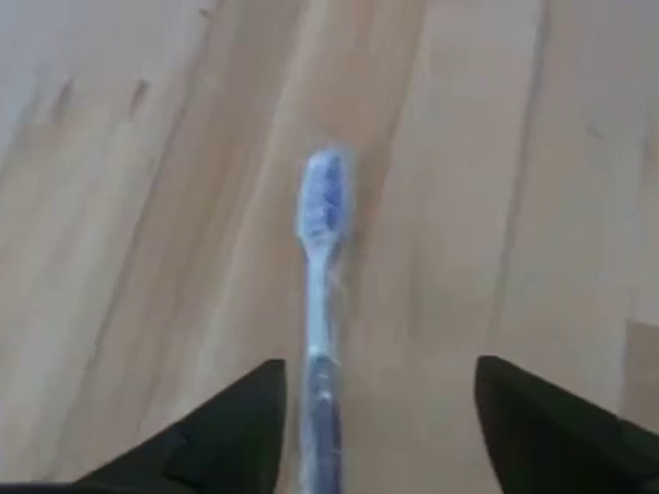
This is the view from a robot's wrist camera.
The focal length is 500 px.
If the end effector should aim straight at the toothbrush at (326, 187), what in-plane move is needed? [inches]
0.6 left; 1.1 up
